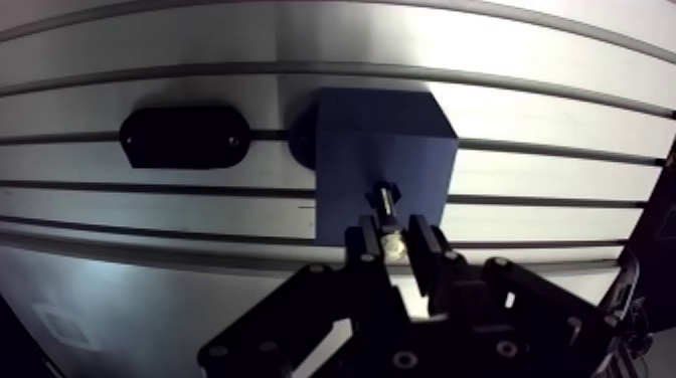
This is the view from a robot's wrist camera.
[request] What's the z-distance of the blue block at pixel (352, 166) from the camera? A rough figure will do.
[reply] Approximately 20 cm.
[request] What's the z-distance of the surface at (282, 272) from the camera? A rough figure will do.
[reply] Approximately 34 cm.
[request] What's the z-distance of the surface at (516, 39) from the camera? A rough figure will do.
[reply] Approximately 22 cm.
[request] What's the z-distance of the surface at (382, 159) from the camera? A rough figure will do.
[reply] Approximately 20 cm.
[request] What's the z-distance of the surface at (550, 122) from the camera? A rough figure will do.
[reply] Approximately 25 cm.
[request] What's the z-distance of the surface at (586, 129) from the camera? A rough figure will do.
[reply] Approximately 25 cm.
